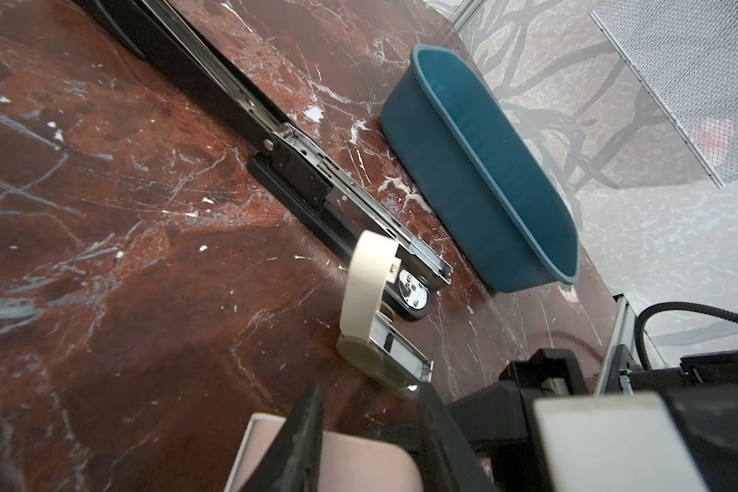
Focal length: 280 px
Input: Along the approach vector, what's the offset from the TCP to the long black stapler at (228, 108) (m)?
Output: 0.11 meters
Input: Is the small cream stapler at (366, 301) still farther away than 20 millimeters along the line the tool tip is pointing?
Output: yes
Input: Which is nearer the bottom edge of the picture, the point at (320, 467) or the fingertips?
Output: the point at (320, 467)
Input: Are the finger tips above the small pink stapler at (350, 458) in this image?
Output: yes
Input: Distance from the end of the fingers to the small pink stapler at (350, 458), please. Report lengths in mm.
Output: 15 millimeters
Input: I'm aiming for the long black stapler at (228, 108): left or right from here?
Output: left
